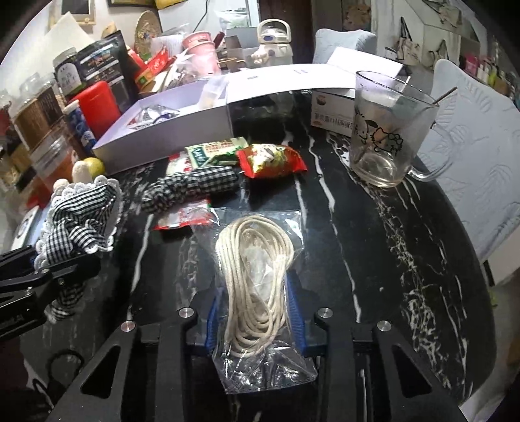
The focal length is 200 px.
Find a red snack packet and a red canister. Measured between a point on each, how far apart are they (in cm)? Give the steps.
Red snack packet: at (260, 160), depth ≈ 17.7 cm
Red canister: at (100, 120), depth ≈ 26.2 cm
Difference in the image plane ≈ 33.6 cm
Depth difference = 26.2 - 17.7 = 8.5 cm
Total distance = √(difference in the image plane² + depth difference²) = √(33.6² + 8.5²) = 34.7 cm
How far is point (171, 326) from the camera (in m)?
0.07
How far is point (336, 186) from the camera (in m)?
0.19
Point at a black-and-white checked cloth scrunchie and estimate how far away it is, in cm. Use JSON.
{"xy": [177, 188], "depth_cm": 17.2}
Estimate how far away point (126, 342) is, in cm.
5.3
